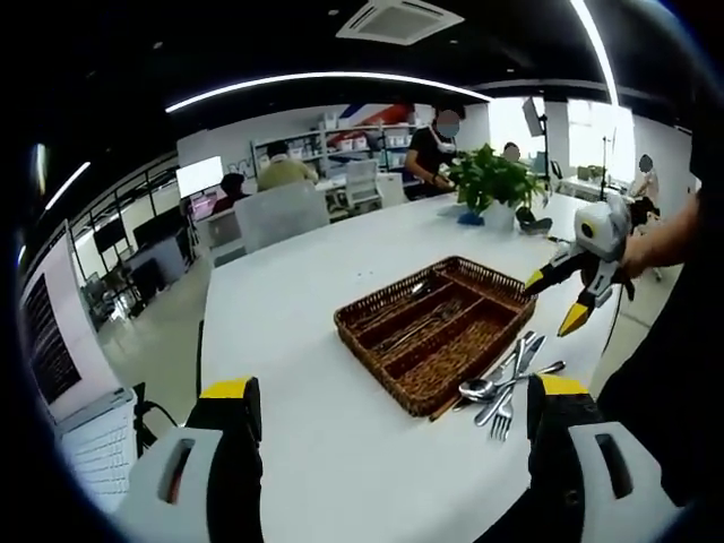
Need to know if the point at (x=515, y=132) is further from the camera than the potted plant at (x=489, y=181). Answer: Yes
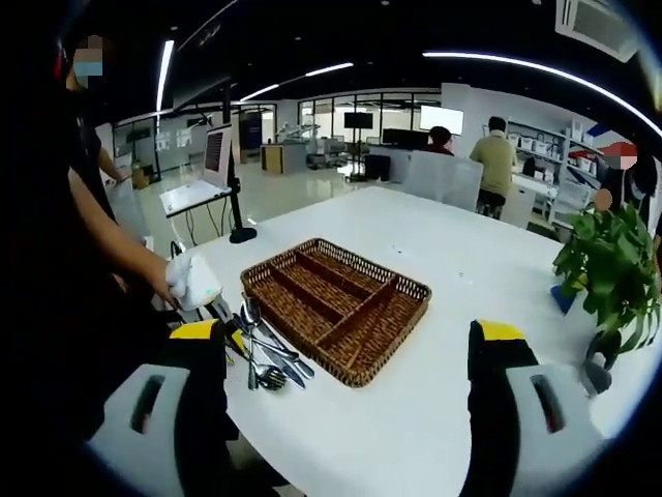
Need to know if the point at (x=324, y=193) is further from the camera than the point at (x=247, y=99). Answer: No
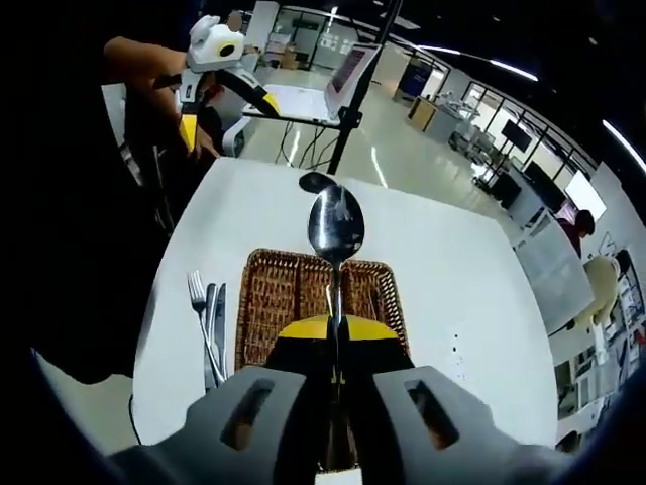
Need to know if the point at (x=293, y=148) is further from the camera than the point at (x=445, y=238). Answer: Yes
